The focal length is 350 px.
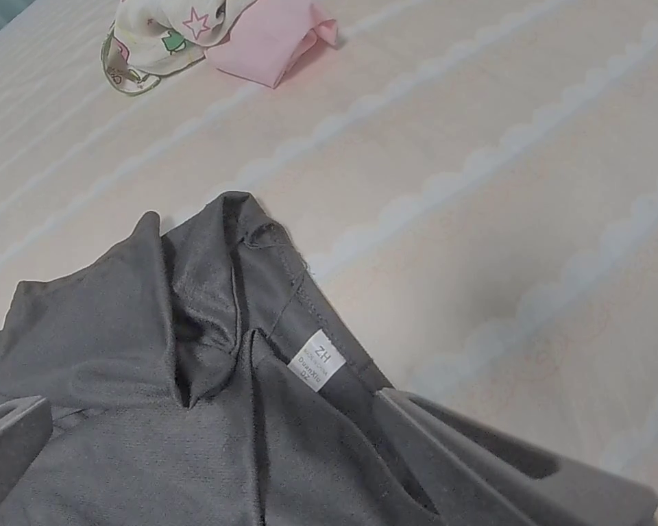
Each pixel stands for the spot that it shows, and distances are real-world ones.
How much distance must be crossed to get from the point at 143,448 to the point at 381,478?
0.106 metres

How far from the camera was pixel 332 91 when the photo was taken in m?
0.236

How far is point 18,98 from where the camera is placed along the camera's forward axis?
1.180ft

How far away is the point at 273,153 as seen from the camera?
22.3 centimetres

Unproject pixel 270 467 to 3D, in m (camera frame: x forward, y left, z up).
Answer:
(0.141, 0.020, -0.087)

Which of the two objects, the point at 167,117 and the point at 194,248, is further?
the point at 167,117

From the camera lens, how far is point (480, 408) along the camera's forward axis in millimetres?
153

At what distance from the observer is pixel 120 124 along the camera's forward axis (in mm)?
268

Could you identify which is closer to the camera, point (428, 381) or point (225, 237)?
point (428, 381)

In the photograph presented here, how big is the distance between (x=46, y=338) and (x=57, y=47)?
53.2 centimetres

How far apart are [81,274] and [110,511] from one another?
15.4 cm

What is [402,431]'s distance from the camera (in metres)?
0.091

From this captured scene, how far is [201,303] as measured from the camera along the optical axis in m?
0.177

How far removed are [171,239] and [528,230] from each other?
0.194m

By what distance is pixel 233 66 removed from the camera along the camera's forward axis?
9.97 inches

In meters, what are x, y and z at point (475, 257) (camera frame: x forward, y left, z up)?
(0.179, -0.072, 0.002)

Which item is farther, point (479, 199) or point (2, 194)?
point (2, 194)

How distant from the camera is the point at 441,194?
0.637 feet

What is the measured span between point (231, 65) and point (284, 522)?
29.8cm

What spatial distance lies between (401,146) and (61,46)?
574mm

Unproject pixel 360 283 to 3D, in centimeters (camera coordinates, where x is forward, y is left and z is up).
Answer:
(18.3, -1.6, -1.0)

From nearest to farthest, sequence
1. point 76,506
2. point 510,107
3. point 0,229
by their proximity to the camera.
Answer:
point 76,506 → point 510,107 → point 0,229

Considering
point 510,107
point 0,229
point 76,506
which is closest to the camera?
point 76,506
